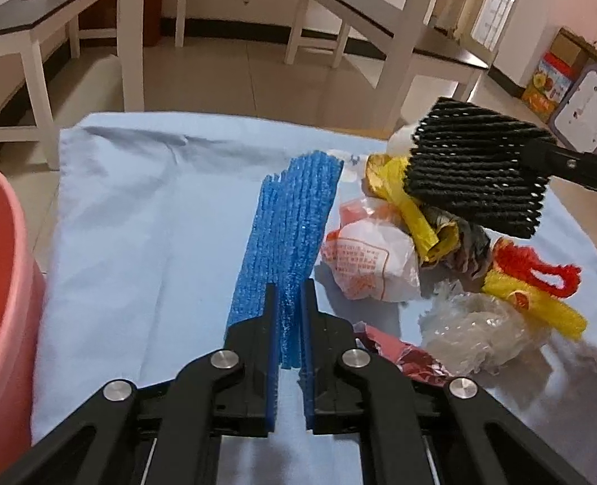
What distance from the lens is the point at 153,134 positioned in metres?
0.244

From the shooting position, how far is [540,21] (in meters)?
1.729

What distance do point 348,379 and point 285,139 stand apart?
9.25 inches

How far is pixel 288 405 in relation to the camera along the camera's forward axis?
6.47 inches

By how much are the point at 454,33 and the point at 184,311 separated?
3.723m

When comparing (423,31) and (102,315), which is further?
(423,31)

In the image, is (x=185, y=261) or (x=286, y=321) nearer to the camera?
(x=286, y=321)

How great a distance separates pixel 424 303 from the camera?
224mm

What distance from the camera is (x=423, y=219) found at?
0.673 ft

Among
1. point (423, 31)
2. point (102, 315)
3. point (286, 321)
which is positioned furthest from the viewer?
point (423, 31)

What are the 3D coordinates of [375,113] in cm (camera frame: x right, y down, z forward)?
(19.9, -32.7, 83.4)

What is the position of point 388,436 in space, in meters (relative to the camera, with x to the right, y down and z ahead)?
(0.018, 0.039, 0.061)

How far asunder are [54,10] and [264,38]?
4.241ft

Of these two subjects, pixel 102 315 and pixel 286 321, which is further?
pixel 102 315

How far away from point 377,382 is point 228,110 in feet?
4.113

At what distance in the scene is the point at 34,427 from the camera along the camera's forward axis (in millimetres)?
115

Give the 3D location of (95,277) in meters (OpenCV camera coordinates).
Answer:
(-0.116, 0.023, 0.175)

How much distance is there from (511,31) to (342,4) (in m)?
2.132

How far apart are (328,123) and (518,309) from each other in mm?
1203

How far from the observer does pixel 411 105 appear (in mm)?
1540

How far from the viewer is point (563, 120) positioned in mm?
1883

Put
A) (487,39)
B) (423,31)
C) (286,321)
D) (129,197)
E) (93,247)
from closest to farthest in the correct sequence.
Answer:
1. (286,321)
2. (93,247)
3. (129,197)
4. (423,31)
5. (487,39)

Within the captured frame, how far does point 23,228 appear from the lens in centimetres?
14.5
